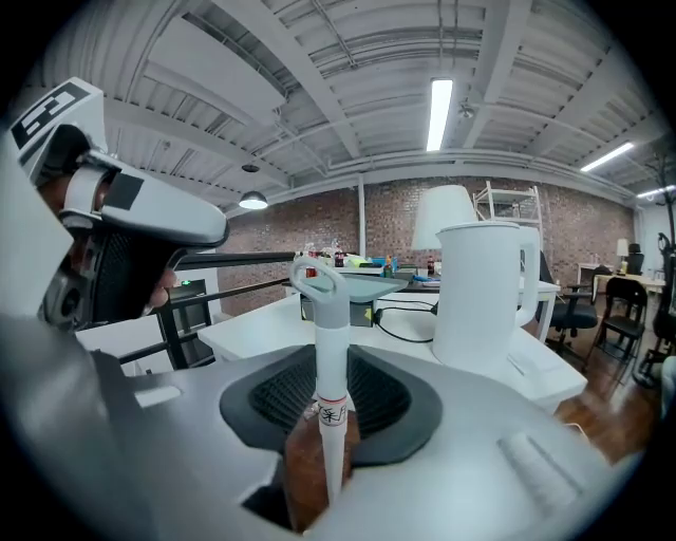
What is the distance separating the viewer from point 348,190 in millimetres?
3036

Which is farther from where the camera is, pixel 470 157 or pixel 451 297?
pixel 470 157

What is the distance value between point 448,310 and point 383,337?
6.00 inches

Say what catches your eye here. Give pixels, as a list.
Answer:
- broom handle (327, 349)

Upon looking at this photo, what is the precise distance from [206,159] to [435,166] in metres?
4.274

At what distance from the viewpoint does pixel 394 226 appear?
272.3cm

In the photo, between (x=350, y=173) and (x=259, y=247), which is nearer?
(x=350, y=173)

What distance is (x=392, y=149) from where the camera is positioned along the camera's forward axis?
99.08 inches

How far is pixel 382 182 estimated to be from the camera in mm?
2748

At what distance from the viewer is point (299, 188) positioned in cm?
324.8

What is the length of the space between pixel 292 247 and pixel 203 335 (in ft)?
11.312

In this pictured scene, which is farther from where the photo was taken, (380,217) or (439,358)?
(380,217)

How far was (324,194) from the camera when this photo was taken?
10.617ft

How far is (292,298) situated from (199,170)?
3921 millimetres

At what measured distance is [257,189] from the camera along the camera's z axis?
3.944 meters

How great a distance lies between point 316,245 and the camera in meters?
3.373

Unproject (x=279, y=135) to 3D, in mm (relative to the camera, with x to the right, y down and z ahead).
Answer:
(-852, -1968, 1939)

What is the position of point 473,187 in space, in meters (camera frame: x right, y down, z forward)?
(2.433, -1.397, 2.140)
